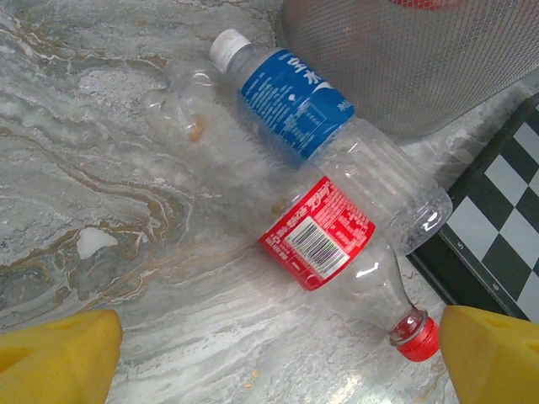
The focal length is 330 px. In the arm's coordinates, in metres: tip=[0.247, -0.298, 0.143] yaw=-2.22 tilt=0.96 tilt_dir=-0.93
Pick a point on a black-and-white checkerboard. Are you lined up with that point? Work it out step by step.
Black-and-white checkerboard: at (493, 226)
Spot straight below the gripper: (203, 346)
Gap right in the picture ≈ 0.221 m
Gap up in the picture ≈ 0.091 m
Picture right, in the arm's axes = (cos(yaw), sin(yaw)) = (cos(-2.22), sin(-2.22)) = (-0.605, -0.797)
Picture up, in the arm's axes = (-sin(yaw), cos(yaw)) = (0.797, -0.605)
Move = gap right × picture right + gap up × picture up = 0.221 × (-0.605, -0.797) + 0.091 × (0.797, -0.605) = (-0.061, -0.231) m
Target = tip + move = (0.247, -0.298) + (-0.061, -0.231) = (0.186, -0.529) m
Distance to move = √((-0.061)² + (-0.231)²) = 0.239 m
Lined up (within 0.02 m)? 0.239 ≥ 0.02, so no
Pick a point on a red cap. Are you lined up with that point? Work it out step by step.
Red cap: at (419, 348)
Spot straight below the gripper: (203, 346)
Gap right in the picture ≈ 0.129 m
Gap up in the picture ≈ -0.001 m
Picture right, in the arm's axes = (cos(yaw), sin(yaw)) = (cos(-2.22), sin(-2.22)) = (-0.605, -0.797)
Picture up, in the arm's axes = (-sin(yaw), cos(yaw)) = (0.797, -0.605)
Move = gap right × picture right + gap up × picture up = 0.129 × (-0.605, -0.797) + (-0.001) × (0.797, -0.605) = (-0.079, -0.102) m
Target = tip + move = (0.247, -0.298) + (-0.079, -0.102) = (0.168, -0.400) m
Distance to move = √((-0.079)² + (-0.102)²) = 0.129 m
Lined up (within 0.02 m)? 0.129 ≥ 0.02, so no
